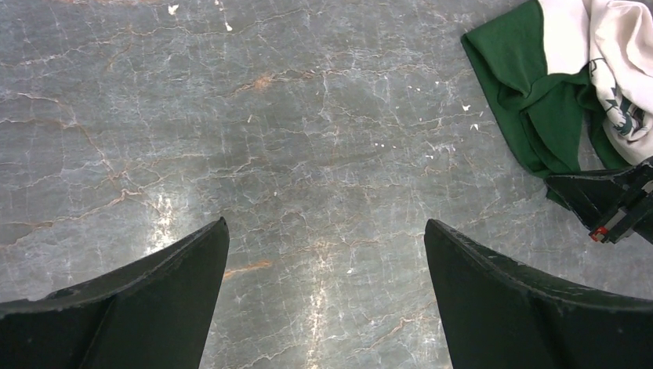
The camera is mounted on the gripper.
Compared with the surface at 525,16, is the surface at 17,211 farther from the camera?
no
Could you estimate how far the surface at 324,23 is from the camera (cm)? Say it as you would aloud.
thirty-four centimetres
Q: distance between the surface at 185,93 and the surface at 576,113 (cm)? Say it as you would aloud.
forty-six centimetres
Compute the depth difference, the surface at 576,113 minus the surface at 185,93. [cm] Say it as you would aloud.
thirteen centimetres
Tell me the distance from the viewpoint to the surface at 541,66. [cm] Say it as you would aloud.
thirty-nine centimetres
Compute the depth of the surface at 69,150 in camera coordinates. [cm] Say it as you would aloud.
twenty-seven centimetres
